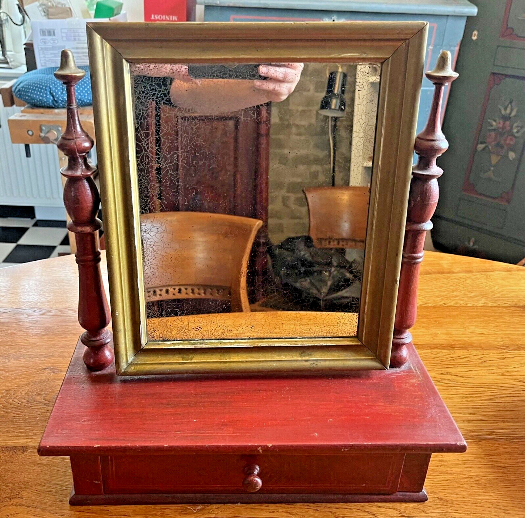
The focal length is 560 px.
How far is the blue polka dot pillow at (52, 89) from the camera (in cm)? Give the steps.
Edge pixels: (12, 90), (91, 87)
Real size ~ 30.2 cm
Size in the image = sqrt((91 - 12)**2 + (90 - 87)**2) = 79 px
Depth = focal length * real size / size in the image = 560 * 30.2 / 79 = 214.1 cm
